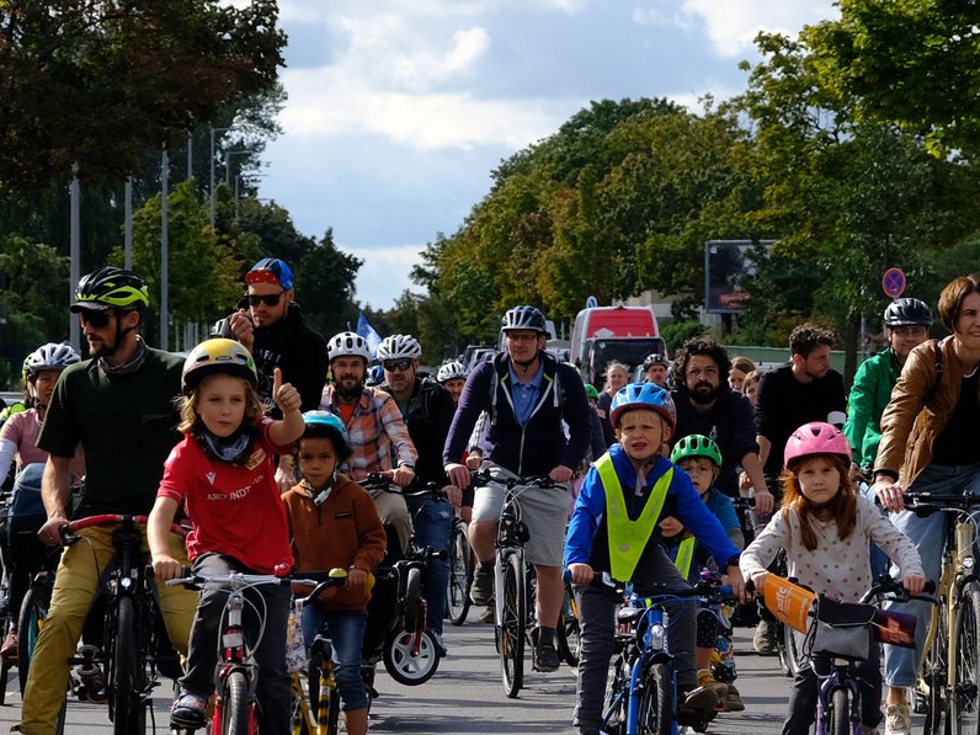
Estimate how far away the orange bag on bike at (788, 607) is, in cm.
1505.2
